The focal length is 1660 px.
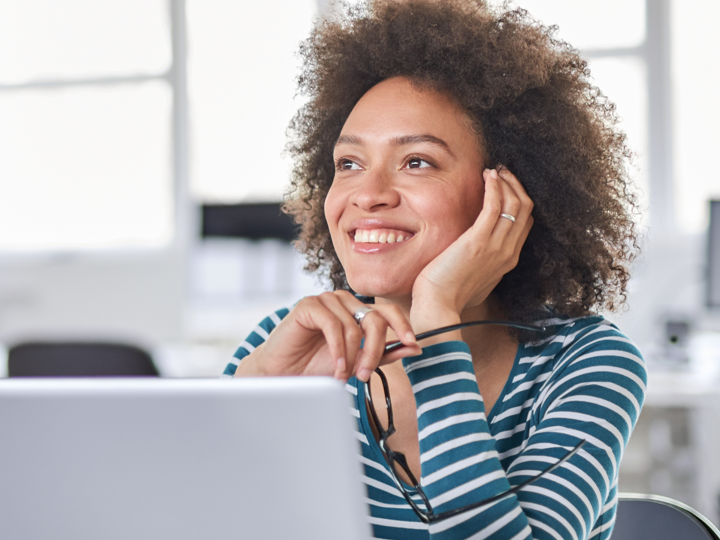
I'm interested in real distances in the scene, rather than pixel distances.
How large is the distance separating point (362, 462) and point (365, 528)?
207 millimetres

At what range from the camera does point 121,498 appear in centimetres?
111

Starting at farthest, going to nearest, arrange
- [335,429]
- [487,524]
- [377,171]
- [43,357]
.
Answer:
[43,357] > [377,171] > [487,524] > [335,429]

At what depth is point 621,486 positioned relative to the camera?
5.48 meters

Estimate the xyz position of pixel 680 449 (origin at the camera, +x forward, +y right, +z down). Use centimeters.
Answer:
(476, 89, 50)

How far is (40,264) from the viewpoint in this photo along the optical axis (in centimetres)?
585

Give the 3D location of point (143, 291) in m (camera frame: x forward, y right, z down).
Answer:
(5.76, -0.76, 0.08)

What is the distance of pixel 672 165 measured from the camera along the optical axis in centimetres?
538

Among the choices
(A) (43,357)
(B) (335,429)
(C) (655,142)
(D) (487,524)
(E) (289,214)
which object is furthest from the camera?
(C) (655,142)

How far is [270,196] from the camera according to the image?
5406mm

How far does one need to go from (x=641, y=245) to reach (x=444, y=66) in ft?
1.15

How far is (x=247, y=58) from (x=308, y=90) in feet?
12.6

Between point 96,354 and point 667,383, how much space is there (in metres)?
1.52

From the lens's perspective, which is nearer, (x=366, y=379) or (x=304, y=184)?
(x=366, y=379)

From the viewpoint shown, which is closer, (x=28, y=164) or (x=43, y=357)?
(x=43, y=357)

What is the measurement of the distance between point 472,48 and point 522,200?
0.64ft

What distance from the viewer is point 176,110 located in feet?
18.9

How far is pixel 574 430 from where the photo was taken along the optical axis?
1.52m

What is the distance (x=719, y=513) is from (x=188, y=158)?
219 cm

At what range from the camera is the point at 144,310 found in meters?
5.76

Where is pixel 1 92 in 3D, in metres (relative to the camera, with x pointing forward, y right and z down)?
(5.95, -1.31, -0.65)

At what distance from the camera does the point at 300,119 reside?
1956 millimetres

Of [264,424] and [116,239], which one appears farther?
[116,239]
